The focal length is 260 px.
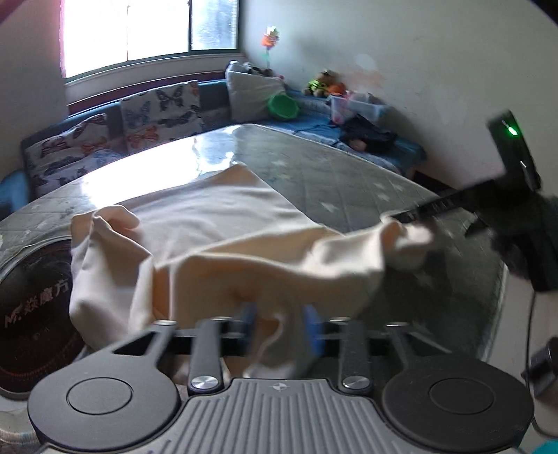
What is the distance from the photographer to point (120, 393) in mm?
53

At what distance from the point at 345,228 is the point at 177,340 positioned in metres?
0.251

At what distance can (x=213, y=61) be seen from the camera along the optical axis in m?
2.251

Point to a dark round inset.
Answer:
(28, 290)

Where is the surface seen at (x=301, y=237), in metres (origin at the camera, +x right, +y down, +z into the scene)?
(0.021, -0.007, 0.257)

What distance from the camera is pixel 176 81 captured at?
6.391 ft

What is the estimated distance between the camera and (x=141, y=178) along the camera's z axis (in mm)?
405

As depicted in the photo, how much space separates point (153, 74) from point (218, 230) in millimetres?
2562

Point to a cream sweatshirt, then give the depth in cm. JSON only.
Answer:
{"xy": [226, 223], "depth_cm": 29.0}

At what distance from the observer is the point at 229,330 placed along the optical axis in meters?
0.094

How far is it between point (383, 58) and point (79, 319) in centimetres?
227.6

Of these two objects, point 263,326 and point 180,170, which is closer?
point 263,326

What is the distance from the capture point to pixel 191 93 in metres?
1.578

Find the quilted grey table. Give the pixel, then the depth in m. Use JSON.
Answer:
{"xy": [331, 181], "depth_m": 0.400}

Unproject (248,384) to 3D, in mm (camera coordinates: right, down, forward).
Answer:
(-9, 38, 63)

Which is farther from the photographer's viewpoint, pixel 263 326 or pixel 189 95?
pixel 189 95

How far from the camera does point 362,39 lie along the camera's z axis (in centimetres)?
154.5

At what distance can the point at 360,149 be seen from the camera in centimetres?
144.1

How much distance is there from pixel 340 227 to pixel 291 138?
357 millimetres

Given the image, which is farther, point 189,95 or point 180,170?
point 189,95
